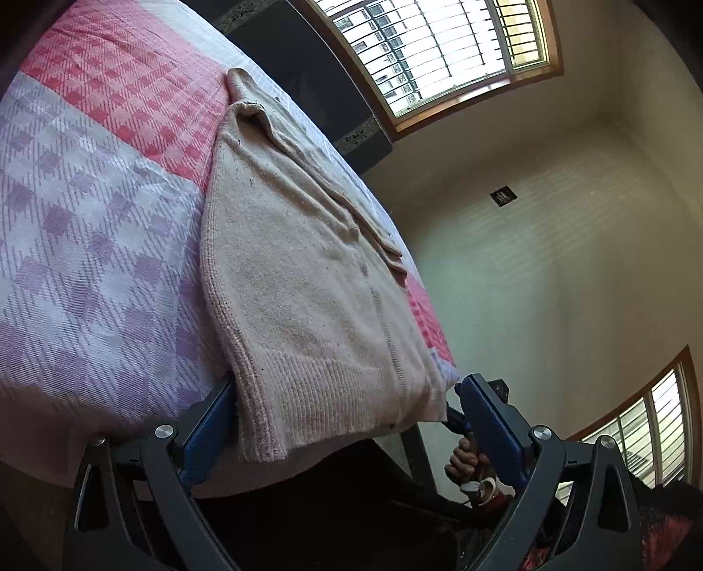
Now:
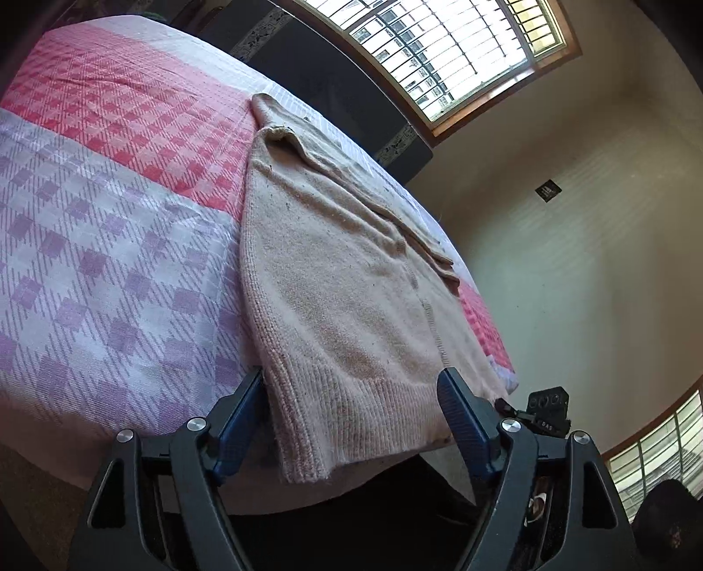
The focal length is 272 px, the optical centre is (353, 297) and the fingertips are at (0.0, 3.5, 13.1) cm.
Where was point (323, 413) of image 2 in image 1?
[278, 393]
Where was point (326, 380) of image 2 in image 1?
[280, 359]
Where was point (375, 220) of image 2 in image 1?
[332, 206]
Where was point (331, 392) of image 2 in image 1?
[285, 372]
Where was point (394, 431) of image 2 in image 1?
[343, 413]
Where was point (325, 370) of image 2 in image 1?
[278, 349]
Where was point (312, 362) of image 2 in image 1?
[267, 339]
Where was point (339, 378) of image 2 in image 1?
[292, 357]
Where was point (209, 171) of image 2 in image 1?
[179, 138]
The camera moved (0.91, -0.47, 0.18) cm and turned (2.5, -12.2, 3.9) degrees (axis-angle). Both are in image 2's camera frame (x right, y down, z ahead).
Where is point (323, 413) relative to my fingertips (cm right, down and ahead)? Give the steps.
Match in image 1: (278, 393)
Lens distortion: too large to triangulate
Depth by eye ≈ 12.5 cm
Right of the camera ≈ -1.5 cm
Down from the camera ≈ 5.7 cm
Offset = (right, down, depth) − fingertips = (-1.5, 5.7, 12.5) − (0.0, 3.5, 13.1) = (-1.5, 2.2, -0.6) cm
If I closed now, would that point be between the fingertips? no
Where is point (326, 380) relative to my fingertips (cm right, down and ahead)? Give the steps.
Match in image 1: (280, 359)
Lens distortion: too large to triangulate
Depth by eye ≈ 13.9 cm
Right of the camera ≈ -1.4 cm
Down from the camera ≈ 4.4 cm
Offset = (right, down, depth) − fingertips = (-1.4, 4.4, 13.9) − (0.0, 3.5, 13.1) = (-1.4, 0.9, 0.8) cm
If I closed now, would that point be between the fingertips? maybe
